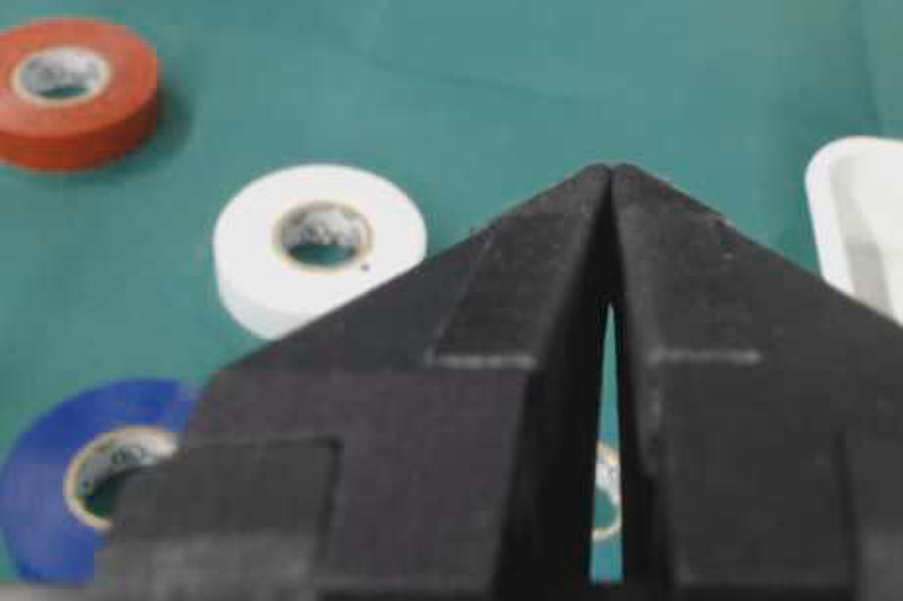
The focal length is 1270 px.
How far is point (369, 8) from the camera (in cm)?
58.7
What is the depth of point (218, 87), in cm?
52.9
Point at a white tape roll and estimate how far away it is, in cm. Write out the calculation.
Position in the image: (310, 237)
Opposite edges: (218, 283), (400, 192)
Apparent span = sqrt((400 - 218)^2 + (283 - 192)^2) = 203 px
True span ≈ 7.3 cm
Depth = focal length * true span / apparent span = 1270 * 7.3 / 203 = 45.7 cm
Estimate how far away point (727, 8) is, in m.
0.64
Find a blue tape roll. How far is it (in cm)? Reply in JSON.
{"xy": [49, 541], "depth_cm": 35.7}
